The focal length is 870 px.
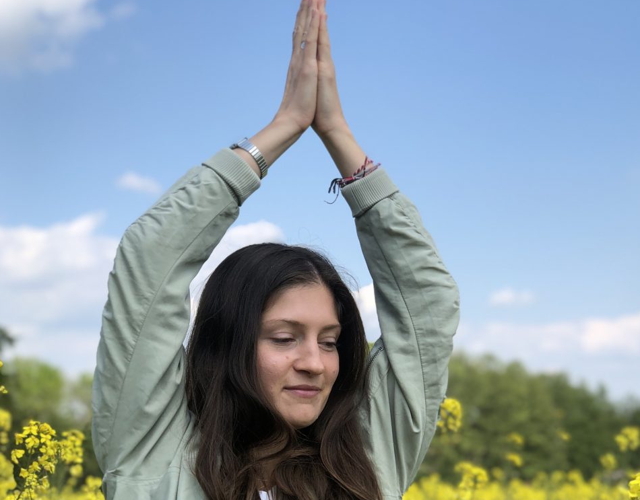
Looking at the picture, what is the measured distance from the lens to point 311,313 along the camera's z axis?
106 inches

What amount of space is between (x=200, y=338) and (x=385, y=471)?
0.74 metres

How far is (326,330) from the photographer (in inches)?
107

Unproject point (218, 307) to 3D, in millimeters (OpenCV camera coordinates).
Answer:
(-324, 184, 2789)

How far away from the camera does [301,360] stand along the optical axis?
8.62ft

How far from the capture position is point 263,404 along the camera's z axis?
2.62m

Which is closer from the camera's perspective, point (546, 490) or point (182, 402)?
point (182, 402)

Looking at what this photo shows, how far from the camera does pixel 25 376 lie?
48.2 m

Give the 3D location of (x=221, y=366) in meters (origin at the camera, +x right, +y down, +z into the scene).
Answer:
(-0.31, 0.36, 2.71)

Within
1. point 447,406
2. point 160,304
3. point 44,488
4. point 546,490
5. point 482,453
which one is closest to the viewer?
point 160,304

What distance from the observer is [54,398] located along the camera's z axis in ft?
154

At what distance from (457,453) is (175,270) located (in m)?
30.0

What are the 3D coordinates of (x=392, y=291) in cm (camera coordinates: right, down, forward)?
(24, 14, 290)

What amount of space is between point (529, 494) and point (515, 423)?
26.3m

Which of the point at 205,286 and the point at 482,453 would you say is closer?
the point at 205,286

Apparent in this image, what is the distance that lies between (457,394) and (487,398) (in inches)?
85.1

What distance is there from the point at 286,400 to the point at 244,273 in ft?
1.40

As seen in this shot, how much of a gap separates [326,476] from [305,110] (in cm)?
121

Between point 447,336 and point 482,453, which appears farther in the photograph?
point 482,453

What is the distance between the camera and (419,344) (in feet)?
9.38

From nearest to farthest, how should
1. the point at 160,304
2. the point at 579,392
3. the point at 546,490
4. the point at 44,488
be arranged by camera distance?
the point at 160,304 < the point at 44,488 < the point at 546,490 < the point at 579,392

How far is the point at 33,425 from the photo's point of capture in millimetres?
3115

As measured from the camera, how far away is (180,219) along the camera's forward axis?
104 inches
